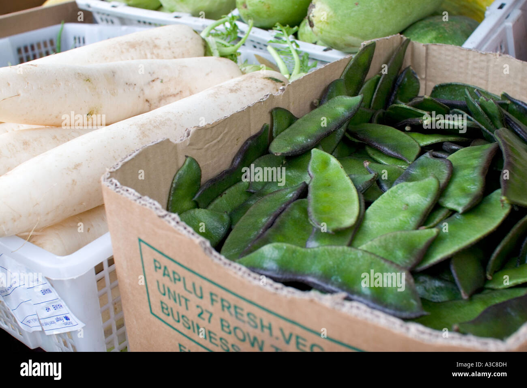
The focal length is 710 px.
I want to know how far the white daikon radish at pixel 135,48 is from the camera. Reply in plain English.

Depth: 0.815 m.

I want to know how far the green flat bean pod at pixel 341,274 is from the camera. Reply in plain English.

Depth: 0.460 m.

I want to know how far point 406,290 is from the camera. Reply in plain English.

Depth: 0.449 m.

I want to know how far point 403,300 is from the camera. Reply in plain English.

Depth: 0.445 m.

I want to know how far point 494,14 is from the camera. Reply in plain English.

Depth: 0.821 m.

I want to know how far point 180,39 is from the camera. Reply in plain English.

Depth: 0.847 m.

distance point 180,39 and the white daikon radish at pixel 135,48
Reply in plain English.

Close to 0.061 m.

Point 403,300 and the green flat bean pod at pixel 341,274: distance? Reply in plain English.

roughly 0.043 m

